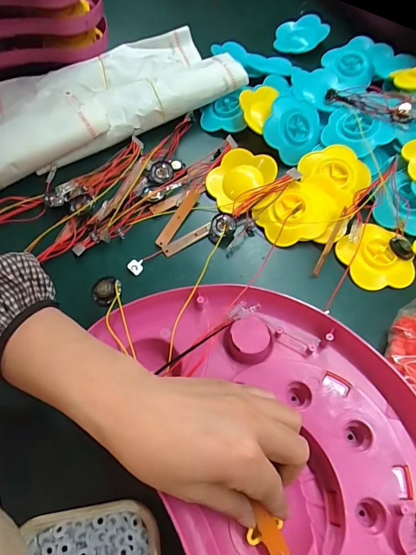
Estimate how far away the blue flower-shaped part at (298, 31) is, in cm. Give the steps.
Edges: (273, 46), (329, 25)
Physical size ~ 9.3 cm
Size in pixels = sqrt((329 - 273)**2 + (46 - 25)**2) = 60 px
Focal length ~ 360 px
Distance from the camera = focal length * physical size / size in pixels = 360 * 9.3 / 60 = 55.8 cm
